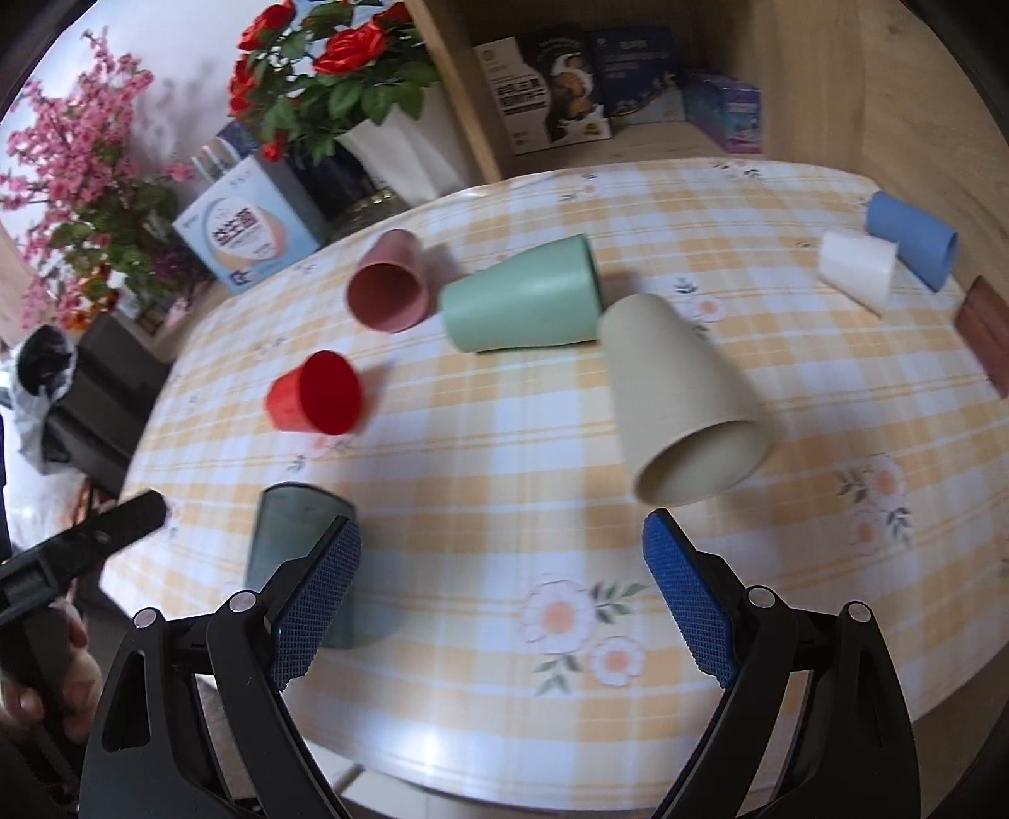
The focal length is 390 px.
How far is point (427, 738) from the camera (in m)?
0.16
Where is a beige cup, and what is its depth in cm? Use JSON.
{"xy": [680, 397], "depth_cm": 14.8}
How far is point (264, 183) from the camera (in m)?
0.48
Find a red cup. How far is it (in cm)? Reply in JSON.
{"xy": [318, 393], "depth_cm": 26.7}
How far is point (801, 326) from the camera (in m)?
0.21
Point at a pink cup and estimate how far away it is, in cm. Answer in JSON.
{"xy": [392, 283], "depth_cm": 34.9}
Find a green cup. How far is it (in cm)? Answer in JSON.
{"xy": [523, 295], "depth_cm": 23.1}
